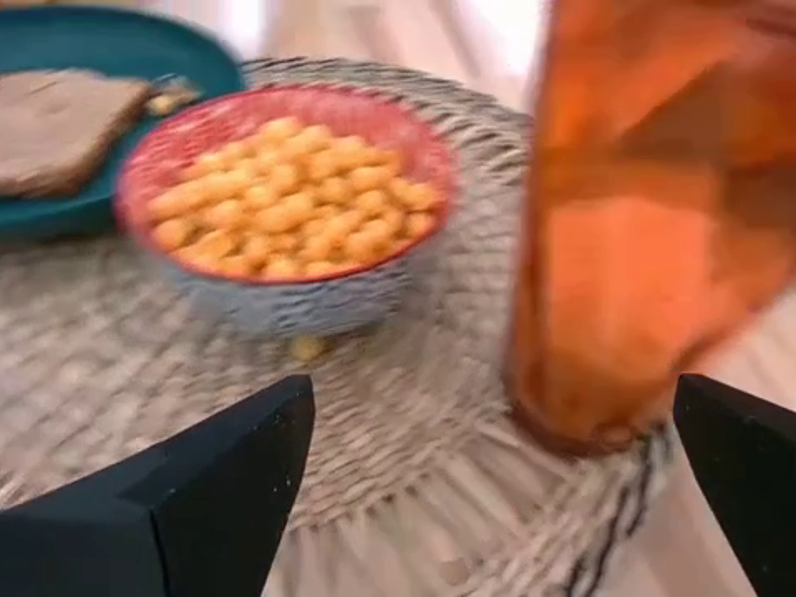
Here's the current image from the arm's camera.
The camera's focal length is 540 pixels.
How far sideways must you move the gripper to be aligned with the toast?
Left: 0.22 metres
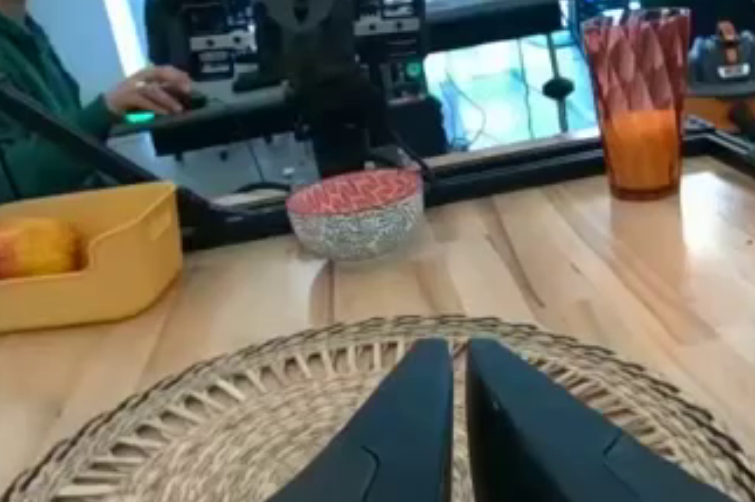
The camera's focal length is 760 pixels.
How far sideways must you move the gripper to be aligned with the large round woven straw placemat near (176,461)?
Left: 0.12 metres
